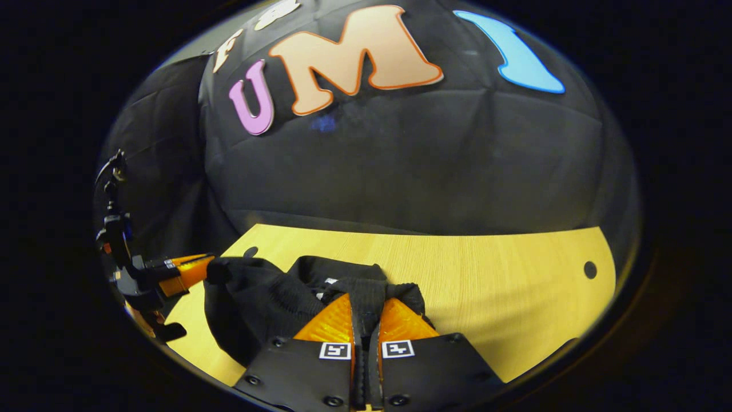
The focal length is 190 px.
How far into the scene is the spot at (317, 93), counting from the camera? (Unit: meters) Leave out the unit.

0.348

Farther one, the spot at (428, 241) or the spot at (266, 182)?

spot at (266, 182)

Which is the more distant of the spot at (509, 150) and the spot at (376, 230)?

spot at (376, 230)

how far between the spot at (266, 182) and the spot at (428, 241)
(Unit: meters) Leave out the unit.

0.579

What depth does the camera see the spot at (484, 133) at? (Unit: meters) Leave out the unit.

0.270

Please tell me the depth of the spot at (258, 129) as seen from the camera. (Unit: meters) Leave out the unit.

0.487

